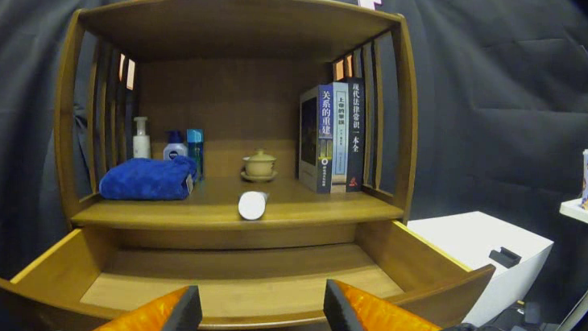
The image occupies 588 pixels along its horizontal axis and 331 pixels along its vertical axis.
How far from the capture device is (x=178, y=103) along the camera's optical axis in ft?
2.147

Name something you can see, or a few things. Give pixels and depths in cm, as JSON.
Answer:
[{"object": "blue towel", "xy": [147, 178], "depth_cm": 43.1}, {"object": "white cylinder", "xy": [252, 204], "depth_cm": 36.0}, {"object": "drawer", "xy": [254, 287], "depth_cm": 36.8}]

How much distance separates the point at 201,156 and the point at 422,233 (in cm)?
63.2

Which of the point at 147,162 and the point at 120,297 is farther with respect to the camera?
the point at 147,162

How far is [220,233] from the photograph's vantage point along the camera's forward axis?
0.484 m

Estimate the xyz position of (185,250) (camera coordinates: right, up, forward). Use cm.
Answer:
(-21.4, -19.5, 46.8)

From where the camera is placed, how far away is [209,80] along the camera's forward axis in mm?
667

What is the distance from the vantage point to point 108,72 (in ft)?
1.358

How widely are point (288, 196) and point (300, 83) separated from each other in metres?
0.407

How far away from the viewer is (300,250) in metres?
0.504

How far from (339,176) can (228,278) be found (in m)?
0.320

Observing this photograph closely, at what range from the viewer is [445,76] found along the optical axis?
117.1cm

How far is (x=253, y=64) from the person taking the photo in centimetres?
68.9

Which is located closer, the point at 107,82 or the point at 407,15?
the point at 107,82

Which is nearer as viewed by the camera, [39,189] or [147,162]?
[147,162]

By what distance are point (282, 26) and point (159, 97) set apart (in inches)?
15.75

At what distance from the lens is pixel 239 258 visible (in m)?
0.459

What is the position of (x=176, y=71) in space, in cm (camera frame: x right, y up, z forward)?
(-31.5, 30.9, 64.0)
